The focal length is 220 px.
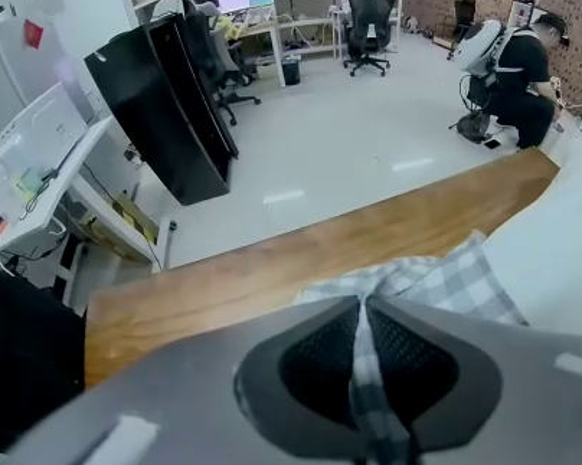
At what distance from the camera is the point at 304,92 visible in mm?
2024

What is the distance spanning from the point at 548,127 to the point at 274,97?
2.498 metres

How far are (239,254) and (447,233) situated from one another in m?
0.303

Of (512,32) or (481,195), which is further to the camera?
(512,32)

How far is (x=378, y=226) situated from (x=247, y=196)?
1197 millimetres

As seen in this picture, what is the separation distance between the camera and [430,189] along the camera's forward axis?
0.310 m

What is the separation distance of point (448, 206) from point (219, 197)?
1.381 m

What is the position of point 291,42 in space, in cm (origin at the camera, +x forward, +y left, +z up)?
(260.1, 18.1, 281.2)

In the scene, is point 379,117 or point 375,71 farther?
point 375,71

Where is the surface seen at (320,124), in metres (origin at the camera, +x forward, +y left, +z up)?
(1.661, -0.211, 0.890)

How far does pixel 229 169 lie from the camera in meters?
1.575

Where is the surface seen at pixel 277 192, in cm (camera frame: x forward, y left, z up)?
(137.0, 8.9, 24.7)

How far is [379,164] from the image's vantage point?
51.44 inches

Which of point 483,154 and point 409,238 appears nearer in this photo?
point 409,238

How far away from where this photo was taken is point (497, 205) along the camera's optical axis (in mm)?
256

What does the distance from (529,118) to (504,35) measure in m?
0.601

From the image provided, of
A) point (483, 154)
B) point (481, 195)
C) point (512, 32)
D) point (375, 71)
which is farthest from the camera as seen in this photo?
point (375, 71)

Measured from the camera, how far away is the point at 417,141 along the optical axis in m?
1.345

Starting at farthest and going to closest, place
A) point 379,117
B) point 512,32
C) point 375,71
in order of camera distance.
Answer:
point 375,71 > point 379,117 > point 512,32

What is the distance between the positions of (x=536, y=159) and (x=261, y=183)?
139.3 cm

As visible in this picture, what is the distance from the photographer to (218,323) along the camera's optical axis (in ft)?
0.909

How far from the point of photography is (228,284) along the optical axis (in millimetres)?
305

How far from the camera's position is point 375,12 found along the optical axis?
1445mm
